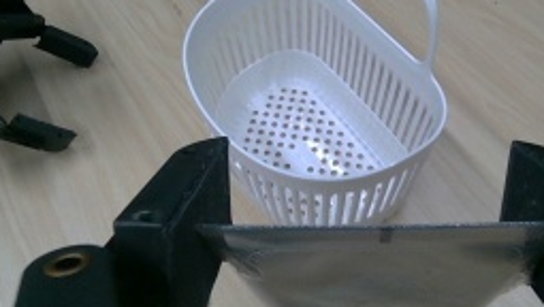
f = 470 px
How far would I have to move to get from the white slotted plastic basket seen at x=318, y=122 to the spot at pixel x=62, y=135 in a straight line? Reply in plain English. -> Measured point to point, the white slotted plastic basket seen at x=318, y=122 and the spot at pixel x=62, y=135 are 18.2 centimetres apart.
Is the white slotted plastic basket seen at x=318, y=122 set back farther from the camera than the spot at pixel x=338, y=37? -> yes
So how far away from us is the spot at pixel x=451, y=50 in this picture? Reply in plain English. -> The estimated depth of the spot at pixel x=451, y=50 from the camera is 38.3 centimetres.
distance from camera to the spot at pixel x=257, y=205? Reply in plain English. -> Relative to the camera, the spot at pixel x=257, y=205 sits at a depth of 30.7 centimetres.
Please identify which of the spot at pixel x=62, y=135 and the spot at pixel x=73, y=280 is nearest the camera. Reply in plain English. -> Between the spot at pixel x=62, y=135 and the spot at pixel x=73, y=280, the lens is nearest to the spot at pixel x=73, y=280.
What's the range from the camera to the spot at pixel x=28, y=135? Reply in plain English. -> The range from the camera to the spot at pixel x=28, y=135 is 32.7 centimetres.
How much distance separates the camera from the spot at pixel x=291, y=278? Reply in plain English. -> Measured from the camera, the spot at pixel x=291, y=278 is 7.6 centimetres away.
